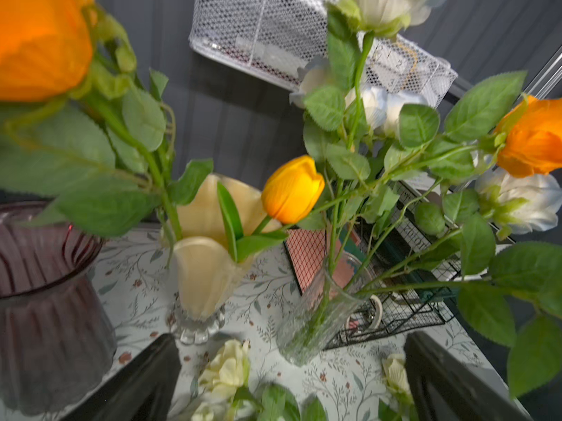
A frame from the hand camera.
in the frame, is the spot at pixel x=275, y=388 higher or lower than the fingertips Lower
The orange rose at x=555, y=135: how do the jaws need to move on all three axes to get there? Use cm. 20.0cm to the right, then 5.5cm up, then 12.0cm forward
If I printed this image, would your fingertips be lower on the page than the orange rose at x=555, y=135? Yes
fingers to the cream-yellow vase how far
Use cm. About 18.8cm
